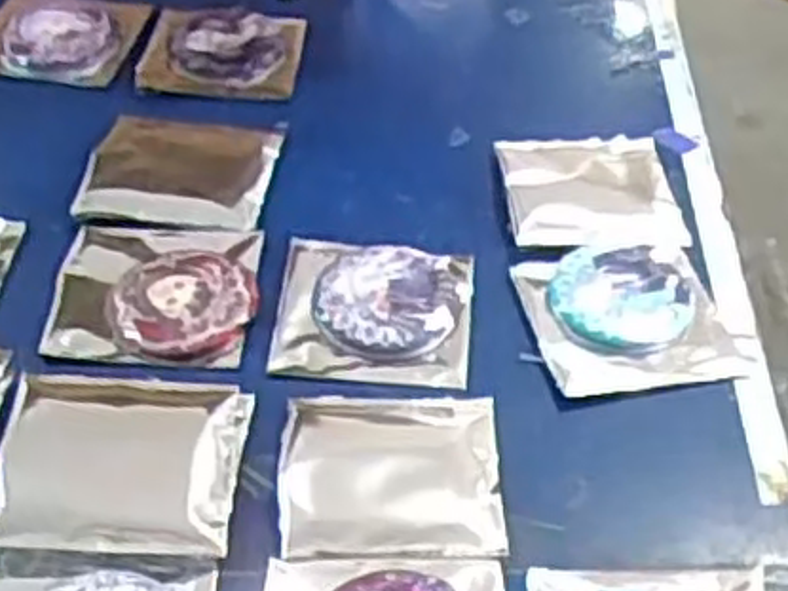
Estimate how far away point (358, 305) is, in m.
0.598
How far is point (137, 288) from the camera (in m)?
0.600
